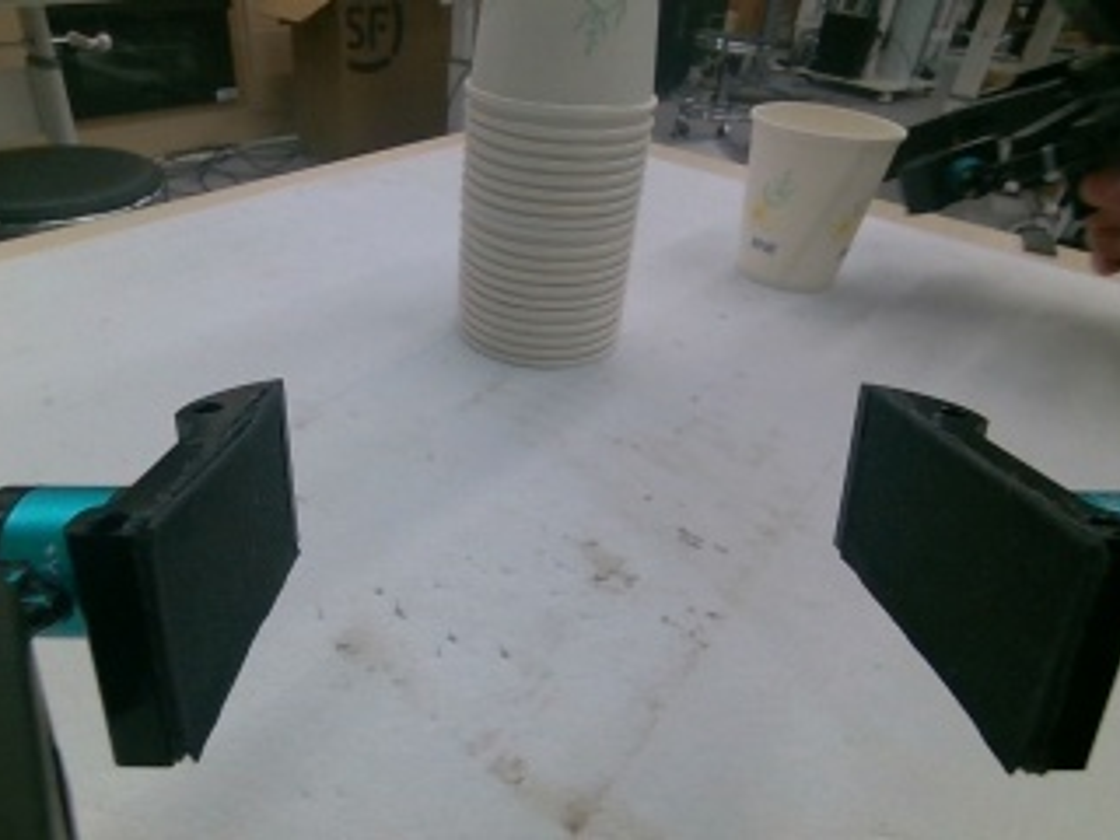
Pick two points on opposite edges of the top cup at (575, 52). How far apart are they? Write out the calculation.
True size ≈ 6.1 cm
Opposite edges: (477, 52), (652, 52)
Size in the image = 652 − 477 = 175 px
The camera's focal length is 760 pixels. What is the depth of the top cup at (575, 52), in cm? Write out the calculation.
Distance = focal length × true size ÷ size in the image = 760 × 6.1 ÷ 175 = 26.5 cm
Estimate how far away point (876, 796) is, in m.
0.169
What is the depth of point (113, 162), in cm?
114.7
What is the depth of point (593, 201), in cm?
27.8
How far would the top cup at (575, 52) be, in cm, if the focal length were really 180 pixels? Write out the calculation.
Distance = focal length × true size ÷ size in the image = 180 × 6.1 ÷ 175 = 6.3 cm
